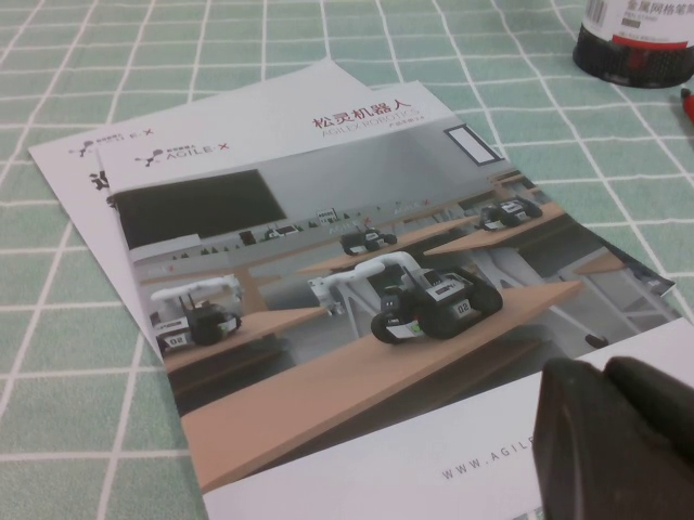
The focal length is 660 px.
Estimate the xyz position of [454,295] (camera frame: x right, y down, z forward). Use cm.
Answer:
(5.0, 1.4, 31.0)

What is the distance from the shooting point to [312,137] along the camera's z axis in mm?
426

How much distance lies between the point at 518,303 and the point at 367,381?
84mm

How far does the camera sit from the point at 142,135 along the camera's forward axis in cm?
43.2

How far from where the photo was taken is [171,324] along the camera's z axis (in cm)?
29.9

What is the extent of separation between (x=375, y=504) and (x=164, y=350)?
0.377ft

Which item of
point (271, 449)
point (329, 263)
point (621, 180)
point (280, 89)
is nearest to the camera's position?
point (271, 449)

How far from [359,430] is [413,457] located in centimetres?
2.3

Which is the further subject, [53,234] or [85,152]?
[85,152]

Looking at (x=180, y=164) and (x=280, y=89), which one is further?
(x=280, y=89)

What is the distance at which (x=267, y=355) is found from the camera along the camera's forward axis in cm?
28.4

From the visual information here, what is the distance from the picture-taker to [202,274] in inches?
12.78

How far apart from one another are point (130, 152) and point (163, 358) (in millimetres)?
182

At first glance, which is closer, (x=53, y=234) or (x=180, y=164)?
(x=53, y=234)

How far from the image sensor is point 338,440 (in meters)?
0.252

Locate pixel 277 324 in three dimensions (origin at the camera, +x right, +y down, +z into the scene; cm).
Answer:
(-3.3, 2.6, 29.8)

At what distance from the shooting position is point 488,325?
0.296 meters

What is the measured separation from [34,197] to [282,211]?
14.7 centimetres

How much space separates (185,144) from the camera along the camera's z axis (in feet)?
1.384

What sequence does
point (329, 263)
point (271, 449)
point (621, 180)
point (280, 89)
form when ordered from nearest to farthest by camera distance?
point (271, 449)
point (329, 263)
point (621, 180)
point (280, 89)

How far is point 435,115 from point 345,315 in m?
0.198

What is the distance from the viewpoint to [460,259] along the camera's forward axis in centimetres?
33.0

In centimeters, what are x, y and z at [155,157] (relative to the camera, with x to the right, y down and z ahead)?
(-12.0, -6.7, 41.0)
